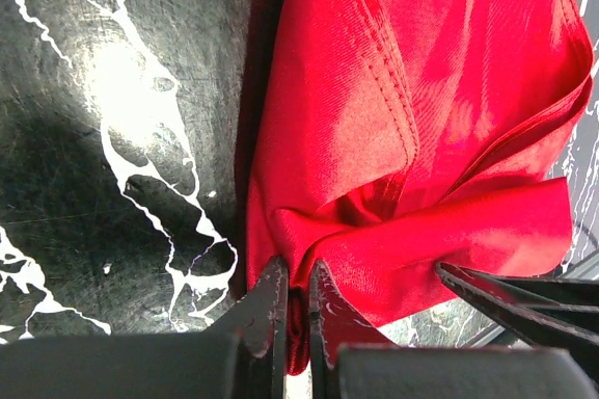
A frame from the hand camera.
Operator: left or right of the jaws: the cloth at (x=429, y=87)
Robot: right
Operator: What is the forward (approach-axis) distance from the jaw tips to the cloth at (x=429, y=87)? Give it in cm.
Robot: 7.6 centimeters
